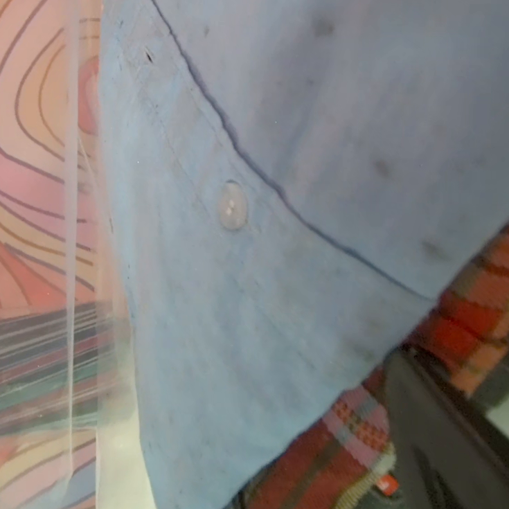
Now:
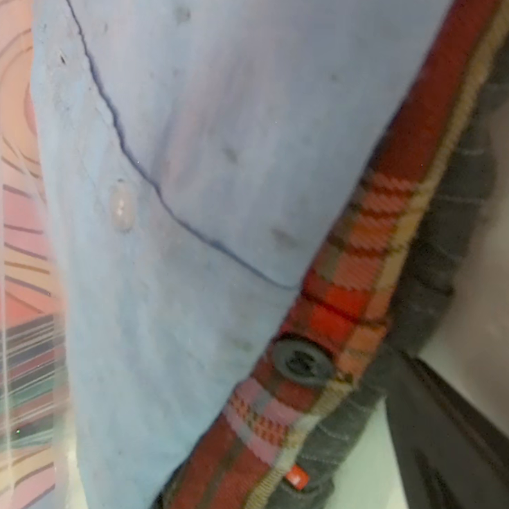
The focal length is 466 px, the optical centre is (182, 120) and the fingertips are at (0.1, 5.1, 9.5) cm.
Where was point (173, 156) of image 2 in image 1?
[304, 163]
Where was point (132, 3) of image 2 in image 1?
[255, 10]
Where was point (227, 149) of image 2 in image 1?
[378, 161]
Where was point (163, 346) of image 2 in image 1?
[271, 344]
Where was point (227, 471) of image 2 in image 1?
[321, 470]
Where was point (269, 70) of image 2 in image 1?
[438, 90]
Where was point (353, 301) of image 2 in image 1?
[483, 318]
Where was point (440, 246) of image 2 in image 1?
out of view
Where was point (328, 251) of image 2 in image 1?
[469, 267]
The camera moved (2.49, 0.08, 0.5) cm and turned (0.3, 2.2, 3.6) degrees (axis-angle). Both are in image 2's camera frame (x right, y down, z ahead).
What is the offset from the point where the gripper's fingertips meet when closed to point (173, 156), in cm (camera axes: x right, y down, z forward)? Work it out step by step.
Match in image 1: (304, 163)
Lens distortion: small
Without the rotation = (304, 163) rotated by (-0.3, -2.2, -3.6) degrees = (288, 158)
Disparity in x = 288 - 173 = 115 px
Pixels from centre = 288 - 182 = 106 px
Depth = (focal length · move right - pixels from centre · move ahead) / disparity = (466 · 2.49 - 106 · 0.5) / 115 = (1160.34 - 53) / 115 = 1107.34 / 115 = 9.6 cm
Right of the camera = (x - centre x) · depth / focal length = (173 - 182) · 9.6 / 466 = -0.2 cm
Down from the camera = (y - centre y) · depth / focal length = (156 - 120) · 9.6 / 466 = 0.7 cm
Offset = (right, down, depth) - fingertips = (-0.2, 0.7, 9.6) - (0.1, 5.1, 9.5) = (-0.3, -4.4, 0.1) cm
Would the fingertips close on that exact spot? no
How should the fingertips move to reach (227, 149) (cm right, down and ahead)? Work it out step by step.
Match in image 1: (378, 161)
Lens distortion: small
Without the rotation = (378, 161) rotated by (-0.3, -2.2, -3.6) degrees = (360, 151)
Disparity in x = 360 - 227 = 133 px
Pixels from centre = 360 - 182 = 178 px
Depth = (focal length · move right - pixels from centre · move ahead) / disparity = (466 · 2.49 - 178 · 0.5) / 133 = (1160.34 - 89) / 133 = 1071.34 / 133 = 8.1 cm
Right of the camera = (x - centre x) · depth / focal length = (227 - 182) · 8.1 / 466 = 0.8 cm
Down from the camera = (y - centre y) · depth / focal length = (149 - 120) · 8.1 / 466 = 0.5 cm
Offset = (right, down, depth) - fingertips = (0.8, 0.5, 8.1) - (0.1, 5.1, 9.5) = (0.7, -4.6, -1.4) cm
Would the fingertips close on that exact spot? no
